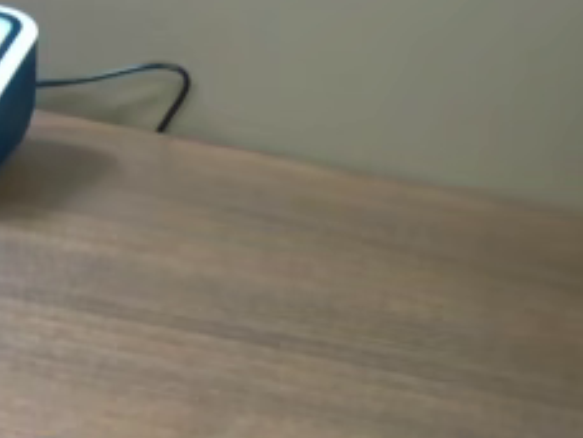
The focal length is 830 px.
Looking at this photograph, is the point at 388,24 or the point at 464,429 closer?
the point at 464,429

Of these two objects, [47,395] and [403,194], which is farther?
[403,194]

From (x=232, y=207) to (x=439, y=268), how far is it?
0.463ft

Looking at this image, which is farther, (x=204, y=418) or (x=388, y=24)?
(x=388, y=24)

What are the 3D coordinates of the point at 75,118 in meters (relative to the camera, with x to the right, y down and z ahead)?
(-0.155, -0.075, 0.642)

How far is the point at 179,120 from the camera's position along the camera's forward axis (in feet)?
2.116

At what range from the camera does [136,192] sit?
0.556 meters

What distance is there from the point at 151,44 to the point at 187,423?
0.331m

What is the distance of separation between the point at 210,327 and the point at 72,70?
283 millimetres

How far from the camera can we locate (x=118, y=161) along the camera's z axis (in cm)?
58.9

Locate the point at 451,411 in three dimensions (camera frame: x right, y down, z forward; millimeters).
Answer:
(80, 95, 403)

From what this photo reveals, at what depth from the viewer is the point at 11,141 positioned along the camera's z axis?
54.4 cm

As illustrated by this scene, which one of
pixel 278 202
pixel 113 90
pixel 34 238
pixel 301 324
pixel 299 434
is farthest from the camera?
pixel 113 90

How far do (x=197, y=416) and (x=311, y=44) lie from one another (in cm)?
31.5

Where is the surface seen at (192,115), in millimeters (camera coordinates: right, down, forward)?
(-71, -78, 641)

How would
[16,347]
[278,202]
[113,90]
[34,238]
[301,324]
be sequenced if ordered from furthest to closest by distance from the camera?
[113,90]
[278,202]
[34,238]
[301,324]
[16,347]

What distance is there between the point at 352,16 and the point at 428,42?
5.8 centimetres

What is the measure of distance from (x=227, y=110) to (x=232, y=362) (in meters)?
0.268

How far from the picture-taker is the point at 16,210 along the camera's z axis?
0.516 metres

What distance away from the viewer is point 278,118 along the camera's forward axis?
2.079 feet

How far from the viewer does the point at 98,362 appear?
40.4cm

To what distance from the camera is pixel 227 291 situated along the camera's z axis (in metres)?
0.470

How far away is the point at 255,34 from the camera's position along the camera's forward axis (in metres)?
0.606
